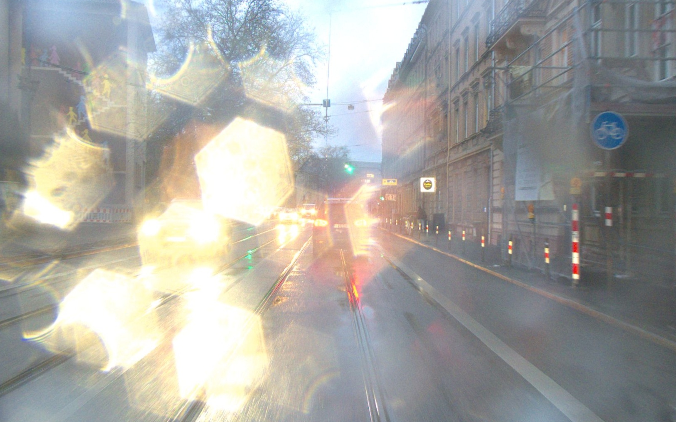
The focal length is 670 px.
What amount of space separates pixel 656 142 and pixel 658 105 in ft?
2.97

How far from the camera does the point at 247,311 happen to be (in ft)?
32.5

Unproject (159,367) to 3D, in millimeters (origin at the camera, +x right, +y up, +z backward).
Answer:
(-1671, -1394, -6303)

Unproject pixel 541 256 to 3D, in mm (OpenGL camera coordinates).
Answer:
(4026, -871, -13261)

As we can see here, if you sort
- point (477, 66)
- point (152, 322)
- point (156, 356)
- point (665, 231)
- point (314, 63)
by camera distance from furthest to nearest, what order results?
1. point (477, 66)
2. point (314, 63)
3. point (665, 231)
4. point (152, 322)
5. point (156, 356)

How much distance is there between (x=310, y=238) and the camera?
68.4 ft

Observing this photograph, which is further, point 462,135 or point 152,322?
point 462,135

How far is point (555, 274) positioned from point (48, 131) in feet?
128

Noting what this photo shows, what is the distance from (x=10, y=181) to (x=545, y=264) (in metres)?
24.5

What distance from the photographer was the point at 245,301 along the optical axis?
424 inches

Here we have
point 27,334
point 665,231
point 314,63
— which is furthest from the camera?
point 314,63

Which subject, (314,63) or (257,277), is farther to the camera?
(314,63)

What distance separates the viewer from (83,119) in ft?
146

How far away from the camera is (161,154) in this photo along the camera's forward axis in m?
40.2

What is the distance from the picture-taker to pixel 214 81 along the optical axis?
46609 millimetres

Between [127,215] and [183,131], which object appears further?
[127,215]

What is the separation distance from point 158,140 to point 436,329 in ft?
115

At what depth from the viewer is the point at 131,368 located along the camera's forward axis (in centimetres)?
629

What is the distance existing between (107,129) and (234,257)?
28.8 m

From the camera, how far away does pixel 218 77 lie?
4611 centimetres

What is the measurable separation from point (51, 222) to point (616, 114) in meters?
37.0

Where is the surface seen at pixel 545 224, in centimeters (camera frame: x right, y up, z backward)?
(413, -27, -1330)

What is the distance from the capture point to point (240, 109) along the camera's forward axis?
149 feet
